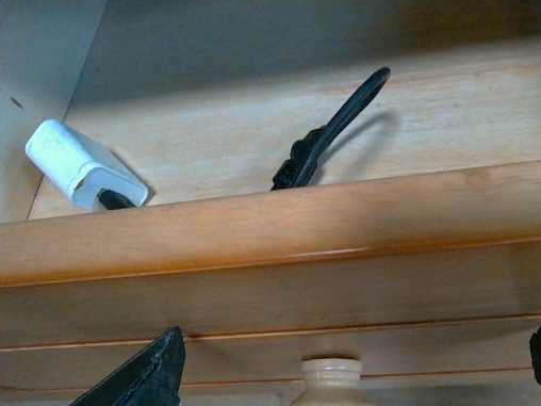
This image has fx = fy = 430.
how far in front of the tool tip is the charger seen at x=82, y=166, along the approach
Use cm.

11.2 centimeters

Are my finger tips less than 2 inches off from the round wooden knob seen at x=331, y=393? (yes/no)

yes

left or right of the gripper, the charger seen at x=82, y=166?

left

